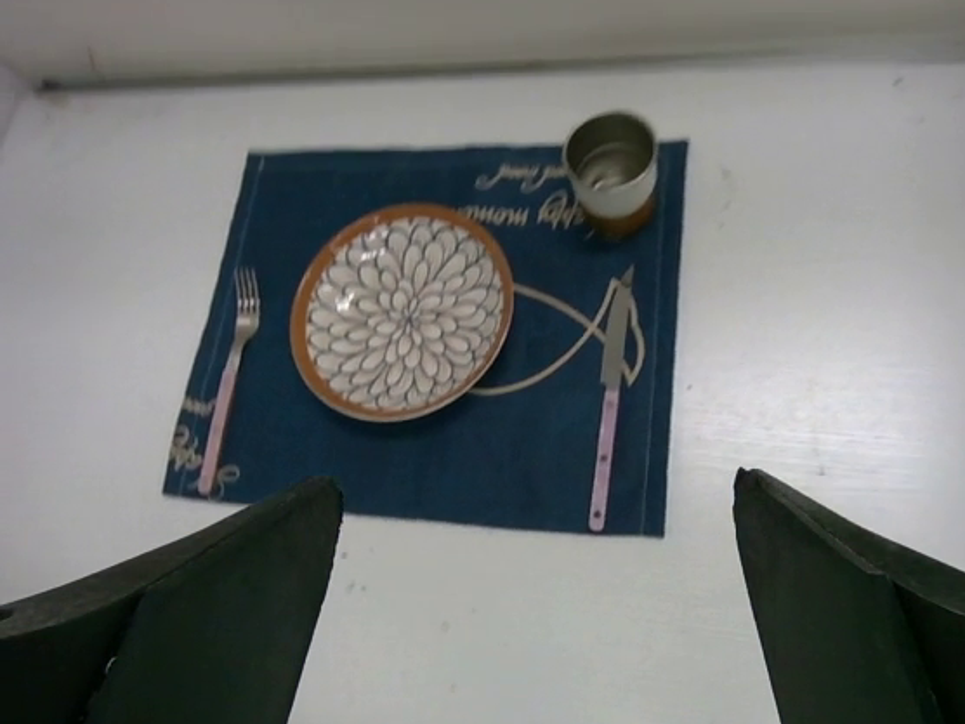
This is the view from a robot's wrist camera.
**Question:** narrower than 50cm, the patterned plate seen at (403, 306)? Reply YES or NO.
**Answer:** YES

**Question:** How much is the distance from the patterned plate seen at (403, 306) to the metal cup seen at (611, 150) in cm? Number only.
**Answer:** 23.3

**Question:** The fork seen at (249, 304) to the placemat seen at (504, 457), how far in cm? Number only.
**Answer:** 30.7

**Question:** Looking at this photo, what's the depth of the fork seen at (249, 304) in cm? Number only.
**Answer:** 66.9

